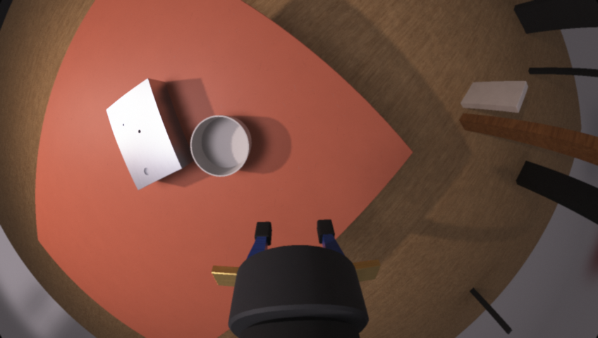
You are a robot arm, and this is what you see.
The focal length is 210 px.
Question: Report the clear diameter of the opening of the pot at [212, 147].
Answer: approximately 10.8 centimetres

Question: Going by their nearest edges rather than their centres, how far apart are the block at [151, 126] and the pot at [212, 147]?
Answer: approximately 2.4 centimetres

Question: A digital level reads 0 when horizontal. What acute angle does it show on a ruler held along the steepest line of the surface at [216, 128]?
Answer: approximately 0 deg

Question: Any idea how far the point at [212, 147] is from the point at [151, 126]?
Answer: approximately 13.5 centimetres

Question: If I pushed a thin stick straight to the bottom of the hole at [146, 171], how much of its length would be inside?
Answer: approximately 0.4 centimetres

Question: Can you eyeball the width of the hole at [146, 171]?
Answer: approximately 1.5 centimetres

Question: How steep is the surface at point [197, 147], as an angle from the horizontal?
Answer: approximately 88 deg

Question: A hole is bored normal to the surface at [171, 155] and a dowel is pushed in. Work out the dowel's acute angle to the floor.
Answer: approximately 89 deg

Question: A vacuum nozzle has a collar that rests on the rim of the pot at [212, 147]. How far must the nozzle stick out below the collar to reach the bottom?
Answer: approximately 5.0 centimetres

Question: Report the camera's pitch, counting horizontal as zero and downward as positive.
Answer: approximately 74 deg

